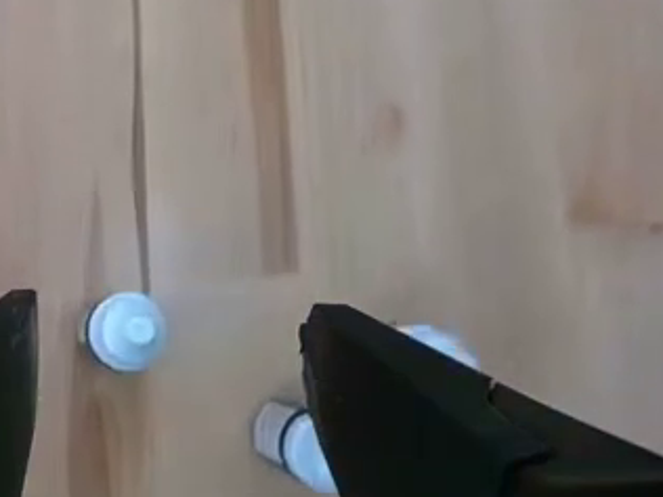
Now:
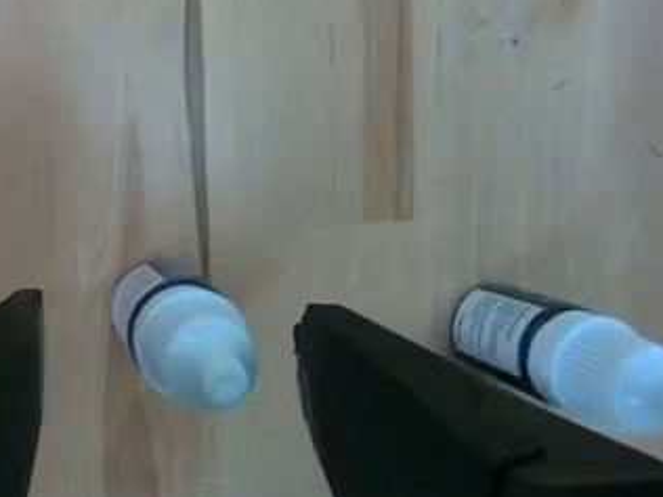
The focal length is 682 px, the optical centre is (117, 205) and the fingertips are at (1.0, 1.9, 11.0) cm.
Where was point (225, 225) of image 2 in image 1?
[162, 275]
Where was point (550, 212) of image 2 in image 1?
[399, 268]
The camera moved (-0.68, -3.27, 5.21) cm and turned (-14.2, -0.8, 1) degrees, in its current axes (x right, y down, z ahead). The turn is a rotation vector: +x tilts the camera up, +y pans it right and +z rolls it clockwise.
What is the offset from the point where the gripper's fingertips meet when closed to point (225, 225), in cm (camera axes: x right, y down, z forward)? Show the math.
Same point in image 1: (162, 275)
Lens distortion: small
Without the rotation = (162, 275) rotated by (14.2, 0.8, -1) degrees = (172, 104)
Parallax in y = 104 - 225 = -121 px
Pixels from centre = 104 - 205 = -101 px
Depth = (focal length × move down - pixels from centre × move ahead) / parallax = (682 × (-3.27) - (-101) × 5.21) / (-121) = (-2230.14 - (-526.21)) / (-121) = -1703.93 / (-121) = 14.1 cm
Right of the camera = (x - centre x) × depth / focal length = (225 - 117) × 14.1 / 682 = 2.2 cm
Down from the camera = (y - centre y) × depth / focal length = (225 - 205) × 14.1 / 682 = 0.4 cm
From the fingertips = (right, down, depth) - fingertips = (2.2, 0.4, 14.1) - (1.0, 1.9, 11.0) = (1.2, -1.5, 3.1) cm
Would closing now pinch that exact spot? no
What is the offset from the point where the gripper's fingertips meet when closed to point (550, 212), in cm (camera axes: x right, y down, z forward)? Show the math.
Same point in image 1: (399, 268)
Lens distortion: small
Without the rotation = (399, 268) rotated by (14.2, 0.8, -1) degrees = (412, 93)
Parallax in x = 412 - 550 = -138 px
Pixels from centre = 412 - 117 = 295 px
Depth = (focal length × move right - pixels from centre × move ahead) / parallax = (682 × (-0.68) - 295 × 5.21) / (-138) = (-463.76 - 1536.95) / (-138) = -2000.71 / (-138) = 14.5 cm
Right of the camera = (x - centre x) × depth / focal length = (550 - 117) × 14.5 / 682 = 9.2 cm
Down from the camera = (y - centre y) × depth / focal length = (212 - 205) × 14.5 / 682 = 0.1 cm
From the fingertips = (right, down, depth) - fingertips = (9.2, 0.1, 14.5) - (1.0, 1.9, 11.0) = (8.2, -1.8, 3.5) cm
Would closing now pinch that exact spot? no
